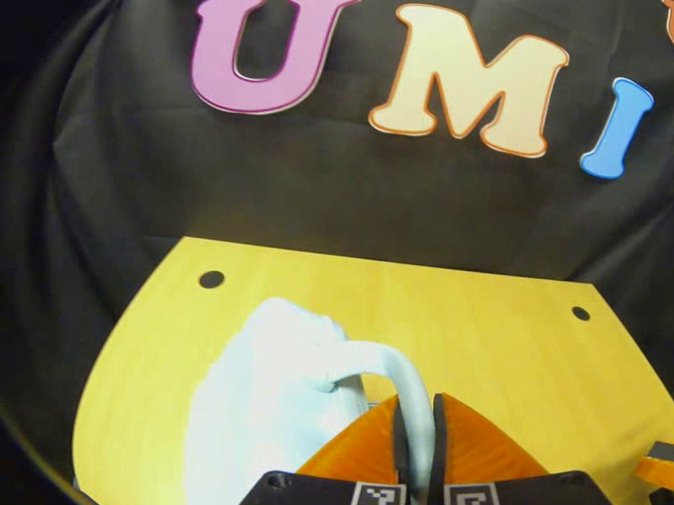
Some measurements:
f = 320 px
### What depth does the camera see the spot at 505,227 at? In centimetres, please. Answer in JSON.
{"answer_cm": 64.1}

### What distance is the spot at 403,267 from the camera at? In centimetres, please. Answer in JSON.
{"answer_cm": 70.5}

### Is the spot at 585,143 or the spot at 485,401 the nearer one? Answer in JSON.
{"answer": "spot at 485,401"}

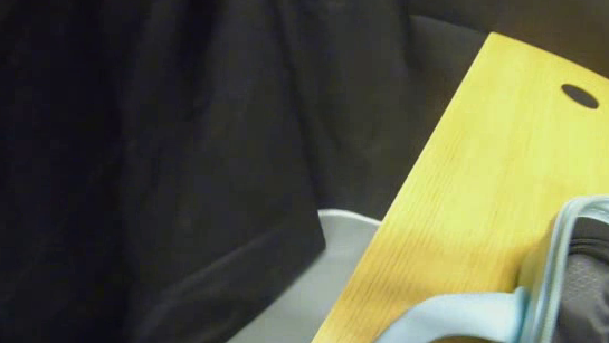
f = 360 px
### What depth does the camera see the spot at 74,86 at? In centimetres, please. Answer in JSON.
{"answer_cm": 36.6}

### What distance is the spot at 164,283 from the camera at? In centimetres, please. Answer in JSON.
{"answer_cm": 59.7}

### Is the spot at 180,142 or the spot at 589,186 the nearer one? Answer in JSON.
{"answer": "spot at 589,186"}

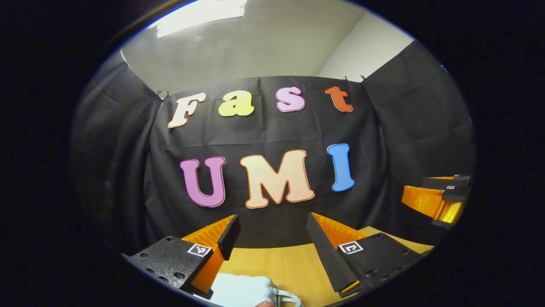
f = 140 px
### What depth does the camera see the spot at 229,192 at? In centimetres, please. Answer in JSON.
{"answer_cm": 61.2}

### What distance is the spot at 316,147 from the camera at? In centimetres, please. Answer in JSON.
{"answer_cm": 67.7}

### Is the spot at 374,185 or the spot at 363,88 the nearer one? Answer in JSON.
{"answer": "spot at 374,185"}

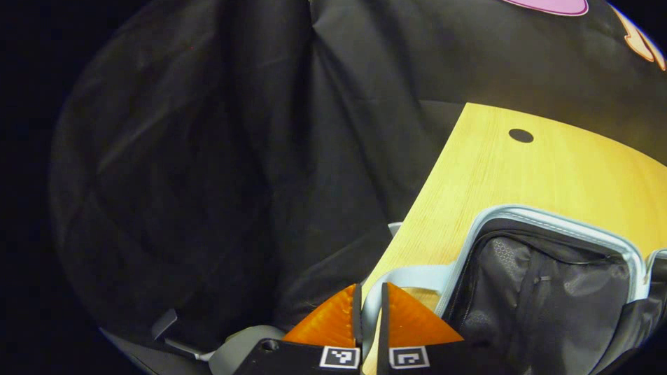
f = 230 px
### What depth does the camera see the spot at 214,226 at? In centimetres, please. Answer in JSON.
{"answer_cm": 48.0}

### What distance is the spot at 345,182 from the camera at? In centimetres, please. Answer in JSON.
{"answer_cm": 70.8}

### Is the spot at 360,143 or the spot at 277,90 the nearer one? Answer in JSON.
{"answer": "spot at 277,90"}

